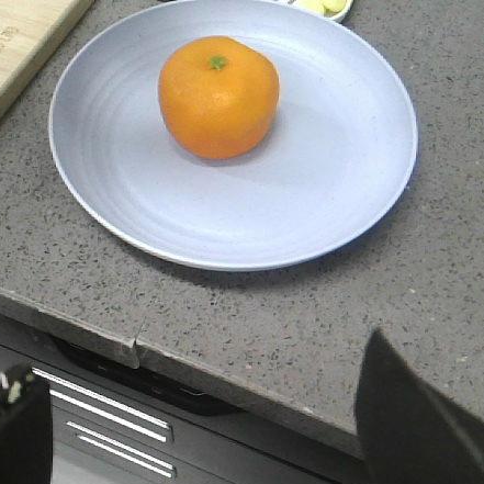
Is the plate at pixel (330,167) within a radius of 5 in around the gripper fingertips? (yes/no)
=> No
